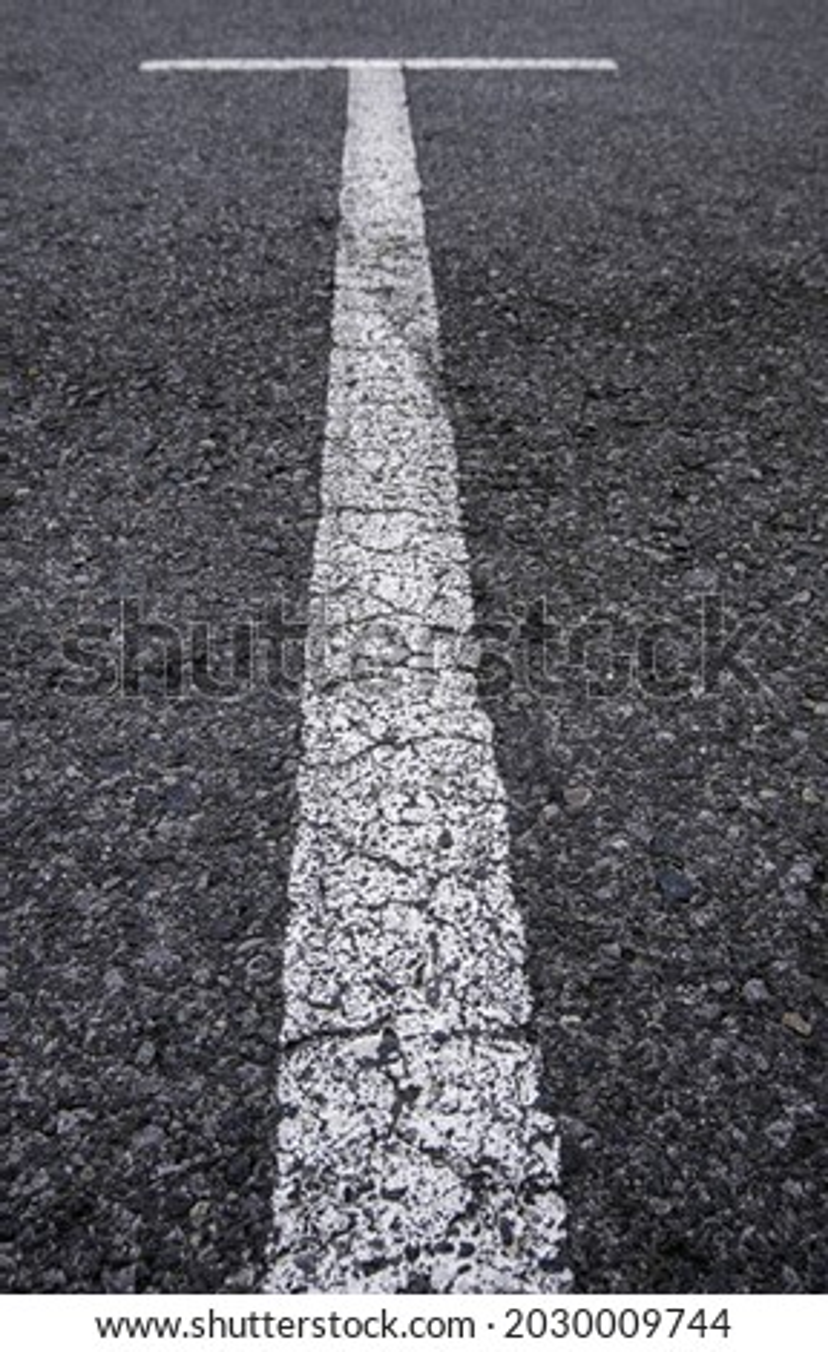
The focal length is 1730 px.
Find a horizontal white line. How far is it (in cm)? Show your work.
Location: (372, 64)
Edge pixels: (142, 64), (613, 64)
Size in the image = 613 - 142 = 471 px
Real size ≈ 90.0 cm
Depth = focal length × real size / size in the image = 1730 × 90.0 / 471 = 330.6 cm
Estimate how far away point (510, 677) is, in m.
1.75
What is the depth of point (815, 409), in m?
2.10
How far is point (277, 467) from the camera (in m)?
1.99
